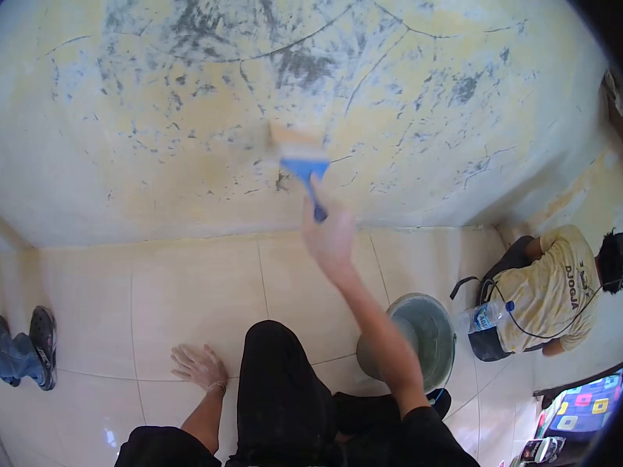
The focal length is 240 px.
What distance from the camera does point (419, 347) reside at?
2.108 feet

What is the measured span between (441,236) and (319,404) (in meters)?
0.861

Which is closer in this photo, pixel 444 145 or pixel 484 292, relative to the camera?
pixel 444 145

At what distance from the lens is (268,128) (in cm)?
38.5

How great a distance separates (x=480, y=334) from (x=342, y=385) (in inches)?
23.64

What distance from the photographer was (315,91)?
339 millimetres

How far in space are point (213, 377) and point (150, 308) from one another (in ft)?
0.862

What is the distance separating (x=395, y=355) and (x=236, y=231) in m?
0.563

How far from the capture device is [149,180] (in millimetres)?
413

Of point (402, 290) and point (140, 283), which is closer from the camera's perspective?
point (140, 283)

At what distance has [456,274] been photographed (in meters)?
0.926

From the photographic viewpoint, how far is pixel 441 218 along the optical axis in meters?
0.919

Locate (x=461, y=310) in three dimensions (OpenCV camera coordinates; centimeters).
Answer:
(64.3, 31.1, 82.8)

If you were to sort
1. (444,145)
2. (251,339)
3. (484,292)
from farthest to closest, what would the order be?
(484,292) → (444,145) → (251,339)

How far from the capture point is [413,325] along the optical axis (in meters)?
0.684

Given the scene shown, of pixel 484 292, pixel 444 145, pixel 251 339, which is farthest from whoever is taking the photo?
pixel 484 292

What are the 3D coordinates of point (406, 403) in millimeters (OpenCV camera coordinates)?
(149, 245, 267)

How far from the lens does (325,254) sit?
0.322 meters

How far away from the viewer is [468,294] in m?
0.878

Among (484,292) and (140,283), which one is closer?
(140,283)

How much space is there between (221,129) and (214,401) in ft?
1.807

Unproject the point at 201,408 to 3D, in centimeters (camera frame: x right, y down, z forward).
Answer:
(-20.6, 35.0, 34.4)

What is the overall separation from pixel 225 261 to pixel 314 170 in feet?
1.448
